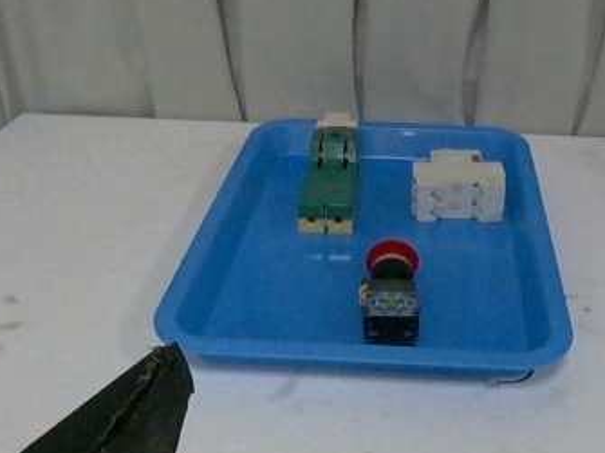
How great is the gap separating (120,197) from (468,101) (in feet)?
1.128

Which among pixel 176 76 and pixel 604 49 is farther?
pixel 176 76

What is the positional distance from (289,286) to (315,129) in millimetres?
177

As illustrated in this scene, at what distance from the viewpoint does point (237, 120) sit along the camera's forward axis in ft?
2.504

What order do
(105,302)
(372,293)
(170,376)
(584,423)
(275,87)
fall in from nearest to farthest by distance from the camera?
1. (170,376)
2. (584,423)
3. (372,293)
4. (105,302)
5. (275,87)

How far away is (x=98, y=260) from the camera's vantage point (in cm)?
58.1

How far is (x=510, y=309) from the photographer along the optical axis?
1.648ft

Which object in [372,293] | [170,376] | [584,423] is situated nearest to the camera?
[170,376]

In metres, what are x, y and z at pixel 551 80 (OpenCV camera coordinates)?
(0.240, -0.141, 0.666)

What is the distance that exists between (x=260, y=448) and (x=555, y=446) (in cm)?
16.8

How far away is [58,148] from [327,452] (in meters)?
0.463

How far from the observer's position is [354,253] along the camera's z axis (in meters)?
0.568

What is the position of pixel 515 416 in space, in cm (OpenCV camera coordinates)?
(12.8, 11.4, 42.3)

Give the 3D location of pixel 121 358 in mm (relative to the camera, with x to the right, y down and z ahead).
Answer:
(-115, 85, 489)

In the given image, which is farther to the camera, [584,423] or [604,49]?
[604,49]

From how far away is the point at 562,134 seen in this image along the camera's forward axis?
70.6 cm

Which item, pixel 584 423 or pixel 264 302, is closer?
pixel 584 423

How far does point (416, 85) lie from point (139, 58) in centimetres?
27.8

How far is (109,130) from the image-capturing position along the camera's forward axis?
77.3cm

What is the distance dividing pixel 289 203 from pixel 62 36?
303mm

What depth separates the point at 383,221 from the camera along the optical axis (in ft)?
1.983

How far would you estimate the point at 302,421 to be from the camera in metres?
0.433

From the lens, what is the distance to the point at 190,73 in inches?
28.92
